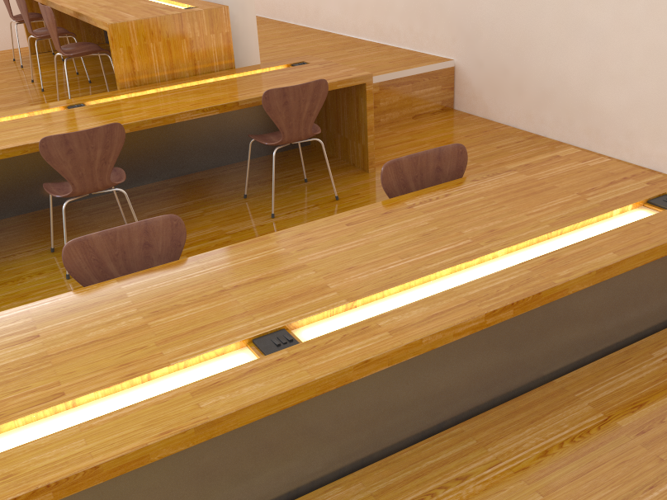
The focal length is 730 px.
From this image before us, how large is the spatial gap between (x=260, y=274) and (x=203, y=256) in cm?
23

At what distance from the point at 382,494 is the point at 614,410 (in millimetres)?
686

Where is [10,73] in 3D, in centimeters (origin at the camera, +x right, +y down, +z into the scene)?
(-276, -151, 612)

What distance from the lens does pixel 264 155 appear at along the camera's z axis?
194 inches

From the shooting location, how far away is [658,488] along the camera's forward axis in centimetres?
172

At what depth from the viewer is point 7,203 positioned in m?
4.14

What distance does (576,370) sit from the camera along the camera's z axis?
2.13 m

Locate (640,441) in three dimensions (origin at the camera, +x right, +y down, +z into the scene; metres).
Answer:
(0.76, 0.48, 1.86)

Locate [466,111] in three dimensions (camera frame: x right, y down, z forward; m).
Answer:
(1.00, -1.04, 5.57)

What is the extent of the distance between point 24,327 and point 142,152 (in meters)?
2.72

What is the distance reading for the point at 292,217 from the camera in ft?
13.0

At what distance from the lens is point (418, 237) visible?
7.40 feet

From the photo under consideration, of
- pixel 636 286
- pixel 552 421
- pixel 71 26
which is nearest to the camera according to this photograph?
pixel 552 421

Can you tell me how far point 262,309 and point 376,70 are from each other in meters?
3.78

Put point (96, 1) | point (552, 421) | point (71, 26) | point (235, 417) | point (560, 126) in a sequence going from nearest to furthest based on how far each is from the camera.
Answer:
1. point (235, 417)
2. point (552, 421)
3. point (560, 126)
4. point (96, 1)
5. point (71, 26)

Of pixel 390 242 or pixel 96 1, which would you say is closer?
pixel 390 242

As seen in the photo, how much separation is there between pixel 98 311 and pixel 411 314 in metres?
0.83

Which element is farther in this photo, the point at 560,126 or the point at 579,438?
the point at 560,126

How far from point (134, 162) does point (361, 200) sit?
4.74ft

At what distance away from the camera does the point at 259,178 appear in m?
4.53

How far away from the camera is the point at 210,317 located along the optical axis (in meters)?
1.89

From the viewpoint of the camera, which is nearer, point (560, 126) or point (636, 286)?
point (636, 286)

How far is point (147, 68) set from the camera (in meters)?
4.35
